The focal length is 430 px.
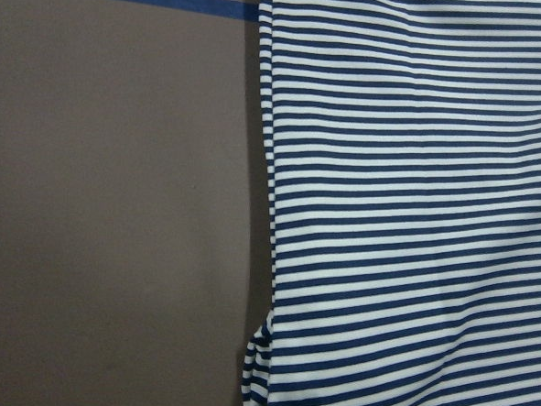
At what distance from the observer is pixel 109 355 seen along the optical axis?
17.1cm

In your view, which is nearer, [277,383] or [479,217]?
[277,383]

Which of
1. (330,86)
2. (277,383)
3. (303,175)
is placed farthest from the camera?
(330,86)

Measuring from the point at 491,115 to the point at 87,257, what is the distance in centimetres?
21.5

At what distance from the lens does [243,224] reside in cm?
19.2

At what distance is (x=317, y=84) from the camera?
8.30 inches

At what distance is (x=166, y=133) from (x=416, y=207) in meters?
0.12

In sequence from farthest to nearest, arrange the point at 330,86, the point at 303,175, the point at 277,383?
the point at 330,86 > the point at 303,175 > the point at 277,383

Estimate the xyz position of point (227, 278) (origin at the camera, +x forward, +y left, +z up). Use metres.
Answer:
(0.186, 0.019, -0.033)

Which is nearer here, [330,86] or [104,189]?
[104,189]

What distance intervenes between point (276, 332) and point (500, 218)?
0.425 ft

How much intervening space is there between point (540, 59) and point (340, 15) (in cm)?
12.3

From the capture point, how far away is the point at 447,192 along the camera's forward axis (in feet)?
0.70

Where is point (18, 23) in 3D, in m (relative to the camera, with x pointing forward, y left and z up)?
(0.192, 0.113, 0.081)

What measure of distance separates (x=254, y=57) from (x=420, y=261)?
12.8cm

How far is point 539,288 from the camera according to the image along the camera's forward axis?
209 mm

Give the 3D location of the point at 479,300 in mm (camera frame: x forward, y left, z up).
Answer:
(204, -101, -47)

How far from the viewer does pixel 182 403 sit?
17.3 centimetres

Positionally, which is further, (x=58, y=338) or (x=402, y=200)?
(x=402, y=200)

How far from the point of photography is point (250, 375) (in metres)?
0.18

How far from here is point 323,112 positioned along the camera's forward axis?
20.7cm

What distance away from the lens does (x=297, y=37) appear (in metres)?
0.21
